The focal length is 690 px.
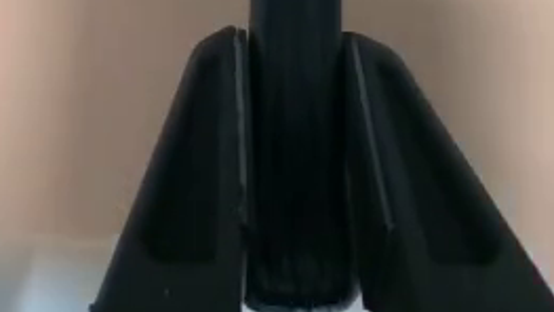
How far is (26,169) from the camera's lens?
177 millimetres

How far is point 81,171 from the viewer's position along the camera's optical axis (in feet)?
0.580

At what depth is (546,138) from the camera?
175 mm

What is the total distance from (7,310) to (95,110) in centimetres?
5.4

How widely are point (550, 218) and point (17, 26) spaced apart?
14.5 centimetres

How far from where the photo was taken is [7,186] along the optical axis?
6.96 inches

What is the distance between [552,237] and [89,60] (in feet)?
0.407

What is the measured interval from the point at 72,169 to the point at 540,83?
0.121m

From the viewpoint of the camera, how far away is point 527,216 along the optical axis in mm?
173

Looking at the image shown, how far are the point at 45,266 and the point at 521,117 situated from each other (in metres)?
0.125

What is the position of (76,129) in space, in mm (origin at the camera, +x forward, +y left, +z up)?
(178, 52, 7)

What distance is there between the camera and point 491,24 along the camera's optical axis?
179mm

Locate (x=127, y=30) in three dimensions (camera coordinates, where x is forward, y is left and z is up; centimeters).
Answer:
(18.1, 4.0, 3.4)

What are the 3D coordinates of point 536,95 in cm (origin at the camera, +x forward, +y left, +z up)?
(17.6, -6.5, 1.5)

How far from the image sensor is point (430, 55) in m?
0.179

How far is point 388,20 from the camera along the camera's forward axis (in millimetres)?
180

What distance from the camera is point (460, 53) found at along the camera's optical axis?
0.179 metres
